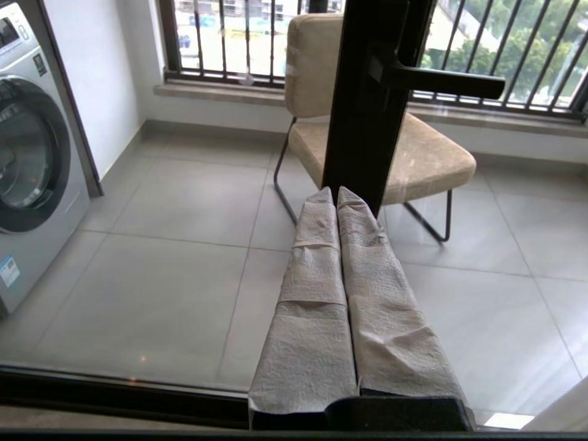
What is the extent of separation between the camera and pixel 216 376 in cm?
122.5

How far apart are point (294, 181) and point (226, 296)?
750mm

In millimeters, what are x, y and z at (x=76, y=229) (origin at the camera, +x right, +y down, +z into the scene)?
(-883, 41, 1637)

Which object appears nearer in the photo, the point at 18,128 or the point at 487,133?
the point at 18,128

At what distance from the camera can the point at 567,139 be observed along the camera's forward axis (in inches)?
81.05

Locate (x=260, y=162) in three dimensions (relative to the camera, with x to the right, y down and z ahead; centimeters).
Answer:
(-16.8, -29.1, 207.0)

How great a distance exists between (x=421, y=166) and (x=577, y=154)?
1249 millimetres

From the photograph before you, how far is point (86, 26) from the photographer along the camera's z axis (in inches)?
63.16

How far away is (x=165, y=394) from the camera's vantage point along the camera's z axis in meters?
1.099

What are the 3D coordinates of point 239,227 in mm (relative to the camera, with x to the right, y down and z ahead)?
(-232, 35, 1726)

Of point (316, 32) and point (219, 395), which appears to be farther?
point (316, 32)

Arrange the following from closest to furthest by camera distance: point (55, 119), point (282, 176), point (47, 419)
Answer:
point (47, 419) < point (55, 119) < point (282, 176)

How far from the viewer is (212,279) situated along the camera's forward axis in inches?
59.34

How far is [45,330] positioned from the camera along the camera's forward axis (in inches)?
51.74

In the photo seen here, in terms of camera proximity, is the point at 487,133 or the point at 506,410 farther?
the point at 487,133

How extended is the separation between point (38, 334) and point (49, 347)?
0.074 metres

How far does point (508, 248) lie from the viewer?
1708mm

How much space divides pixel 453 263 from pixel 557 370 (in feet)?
1.698

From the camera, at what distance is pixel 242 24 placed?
6.584ft

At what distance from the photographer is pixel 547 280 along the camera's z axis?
1576 millimetres

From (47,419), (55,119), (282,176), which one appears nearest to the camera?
(47,419)

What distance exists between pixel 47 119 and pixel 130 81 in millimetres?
750

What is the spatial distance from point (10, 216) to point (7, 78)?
403 millimetres
